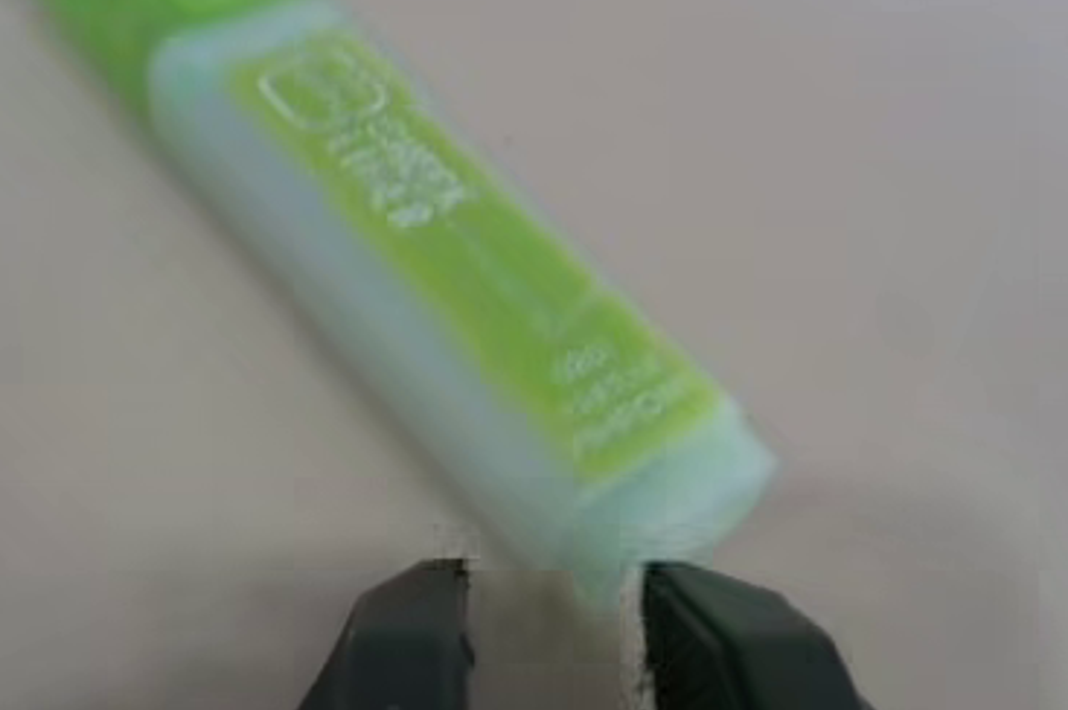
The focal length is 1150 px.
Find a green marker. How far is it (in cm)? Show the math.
Position in the image: (397, 219)
Edge pixels: (294, 297), (453, 139)
Apparent size = sqrt((453 - 294)**2 + (297 - 139)**2) = 224 px
True size ~ 2.4 cm
Distance = focal length * true size / apparent size = 1150 * 2.4 / 224 = 12.3 cm
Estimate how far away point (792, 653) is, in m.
0.08
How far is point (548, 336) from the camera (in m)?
0.11
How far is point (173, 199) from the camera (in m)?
0.13
